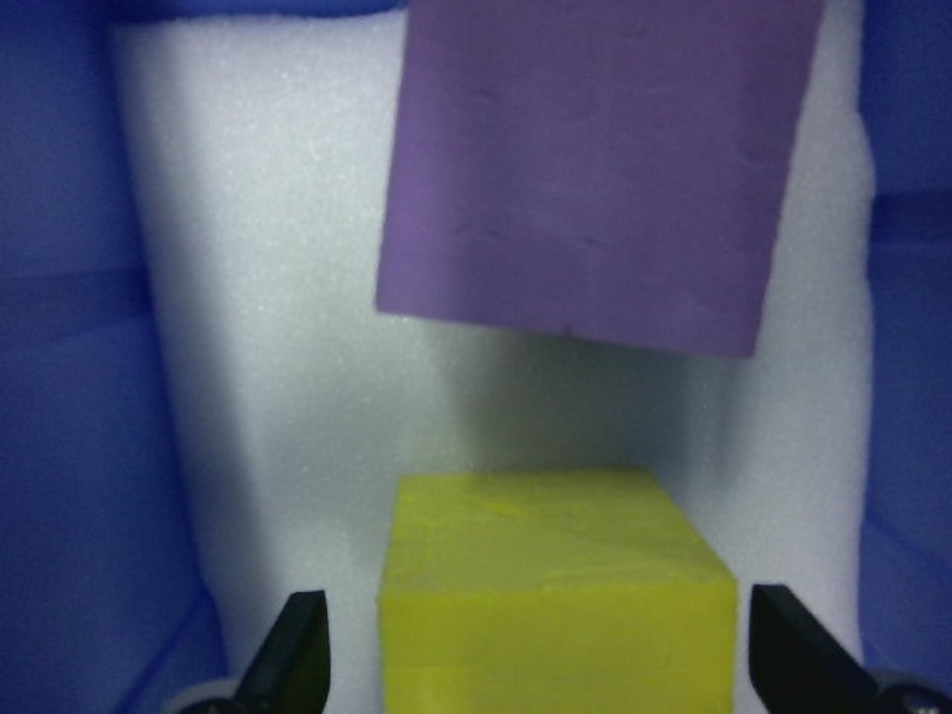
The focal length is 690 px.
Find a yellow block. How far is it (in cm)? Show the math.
Position in the image: (554, 594)
Endpoints: (380, 592), (737, 592)
Size in the image = 737 - 380 = 357 px
True size ≈ 6.1 cm
Depth = focal length × true size / size in the image = 690 × 6.1 / 357 = 11.8 cm
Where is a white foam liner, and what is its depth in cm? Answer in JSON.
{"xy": [268, 372], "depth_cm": 16.4}
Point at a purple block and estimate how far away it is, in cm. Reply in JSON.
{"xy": [597, 165], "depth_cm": 10.2}
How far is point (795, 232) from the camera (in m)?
0.163
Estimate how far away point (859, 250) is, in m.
0.164
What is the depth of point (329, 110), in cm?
15.6
